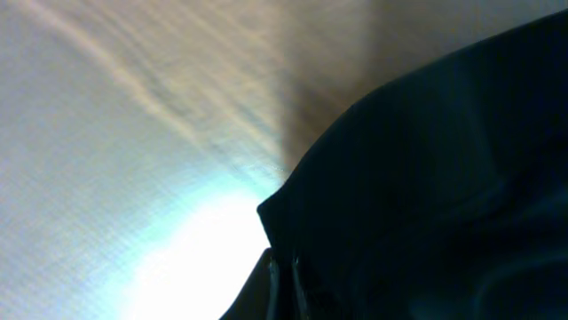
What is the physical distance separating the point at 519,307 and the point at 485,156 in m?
0.09

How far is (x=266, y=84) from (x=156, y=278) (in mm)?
124

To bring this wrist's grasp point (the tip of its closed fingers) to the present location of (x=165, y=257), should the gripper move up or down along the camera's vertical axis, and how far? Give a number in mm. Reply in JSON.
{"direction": "down", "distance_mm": 20}

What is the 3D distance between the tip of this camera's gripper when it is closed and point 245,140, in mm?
74

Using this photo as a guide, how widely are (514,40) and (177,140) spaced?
0.588ft

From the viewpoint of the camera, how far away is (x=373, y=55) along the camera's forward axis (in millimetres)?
146

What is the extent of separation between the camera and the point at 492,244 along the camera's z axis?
0.524 feet

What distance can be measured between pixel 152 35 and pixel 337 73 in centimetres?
9.8

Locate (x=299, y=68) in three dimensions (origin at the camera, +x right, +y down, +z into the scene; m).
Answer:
(0.007, -0.047, 0.148)

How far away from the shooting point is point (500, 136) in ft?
0.51

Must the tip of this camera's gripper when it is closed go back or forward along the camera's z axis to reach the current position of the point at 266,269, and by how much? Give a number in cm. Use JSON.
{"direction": "back", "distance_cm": 2.0}

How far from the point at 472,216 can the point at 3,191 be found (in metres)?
0.26

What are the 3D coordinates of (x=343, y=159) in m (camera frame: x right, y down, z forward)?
(0.031, 0.000, 0.154)

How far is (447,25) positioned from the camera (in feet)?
0.47

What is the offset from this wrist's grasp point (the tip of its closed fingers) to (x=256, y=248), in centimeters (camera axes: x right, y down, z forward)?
(-1.5, 1.4, 6.2)

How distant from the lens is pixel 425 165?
15.6cm

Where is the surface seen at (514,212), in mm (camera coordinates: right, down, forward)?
(125, 28, 157)

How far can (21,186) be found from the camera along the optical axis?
0.16 meters

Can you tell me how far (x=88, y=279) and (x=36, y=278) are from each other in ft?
0.10

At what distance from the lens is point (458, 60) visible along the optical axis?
145 millimetres

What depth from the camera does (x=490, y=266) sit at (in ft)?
0.53

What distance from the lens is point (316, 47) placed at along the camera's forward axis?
0.15 m
